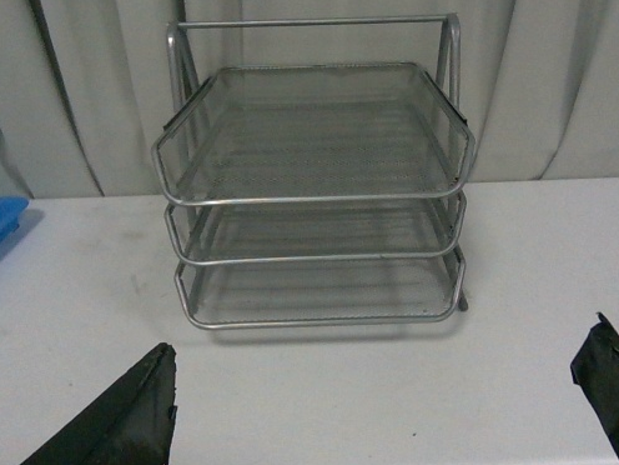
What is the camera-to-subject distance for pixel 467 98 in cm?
68.3

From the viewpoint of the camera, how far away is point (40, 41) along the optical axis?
2.073ft

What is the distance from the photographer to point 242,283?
0.562 m

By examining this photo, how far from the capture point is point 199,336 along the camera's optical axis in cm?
49.2

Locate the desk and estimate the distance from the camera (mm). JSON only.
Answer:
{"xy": [331, 391], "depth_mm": 427}

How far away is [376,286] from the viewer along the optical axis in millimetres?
551

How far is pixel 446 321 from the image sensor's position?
498 millimetres

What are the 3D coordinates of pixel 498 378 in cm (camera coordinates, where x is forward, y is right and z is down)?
(43.1, 16.6, 12.8)

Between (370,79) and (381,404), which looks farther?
(370,79)

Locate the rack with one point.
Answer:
(312, 190)

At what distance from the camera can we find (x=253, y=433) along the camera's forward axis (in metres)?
0.394

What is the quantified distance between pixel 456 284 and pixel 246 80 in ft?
1.318

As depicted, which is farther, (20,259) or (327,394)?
(20,259)

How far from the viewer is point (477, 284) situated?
548 millimetres

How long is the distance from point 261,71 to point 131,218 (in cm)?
27.0

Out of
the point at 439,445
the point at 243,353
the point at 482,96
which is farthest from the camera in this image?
the point at 482,96

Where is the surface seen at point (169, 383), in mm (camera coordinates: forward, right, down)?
(97, -27, 29)

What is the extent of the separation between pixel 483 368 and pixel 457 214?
0.141m

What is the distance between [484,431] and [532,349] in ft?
0.375
